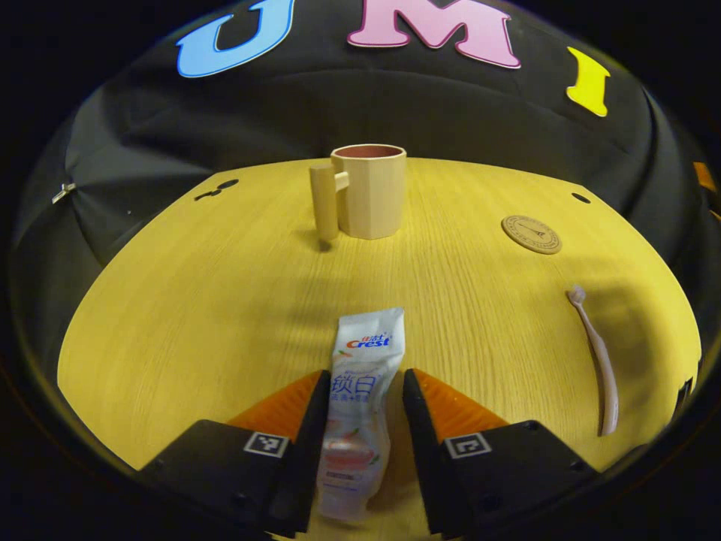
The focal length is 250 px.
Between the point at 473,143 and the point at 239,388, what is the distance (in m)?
0.609

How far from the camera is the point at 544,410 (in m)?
0.106

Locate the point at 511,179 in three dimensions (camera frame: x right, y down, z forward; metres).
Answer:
(0.309, -0.216, 0.395)

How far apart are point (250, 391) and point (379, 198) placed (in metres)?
0.218

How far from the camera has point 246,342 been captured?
171mm

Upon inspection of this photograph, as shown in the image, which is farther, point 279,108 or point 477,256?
point 279,108

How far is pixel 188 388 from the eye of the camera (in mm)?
135

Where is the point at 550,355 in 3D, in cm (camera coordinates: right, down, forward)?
(15.5, 7.8, 13.9)

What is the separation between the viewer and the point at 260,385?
144mm

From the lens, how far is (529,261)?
0.722 feet

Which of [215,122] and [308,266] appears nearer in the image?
[308,266]

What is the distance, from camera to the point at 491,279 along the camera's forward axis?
0.205 m

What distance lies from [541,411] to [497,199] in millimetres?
340

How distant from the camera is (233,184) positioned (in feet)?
1.457

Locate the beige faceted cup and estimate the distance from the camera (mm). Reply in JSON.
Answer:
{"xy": [367, 191], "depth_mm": 214}

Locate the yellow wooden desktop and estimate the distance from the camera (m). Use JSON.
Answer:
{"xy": [205, 300], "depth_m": 0.204}

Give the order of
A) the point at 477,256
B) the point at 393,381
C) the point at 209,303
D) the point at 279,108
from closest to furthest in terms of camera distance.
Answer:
the point at 393,381 < the point at 209,303 < the point at 477,256 < the point at 279,108

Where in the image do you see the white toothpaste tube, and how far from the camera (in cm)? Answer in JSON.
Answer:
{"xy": [359, 397], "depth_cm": 11.3}

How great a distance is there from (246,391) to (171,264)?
0.760 ft

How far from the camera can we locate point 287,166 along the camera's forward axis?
1.609 ft
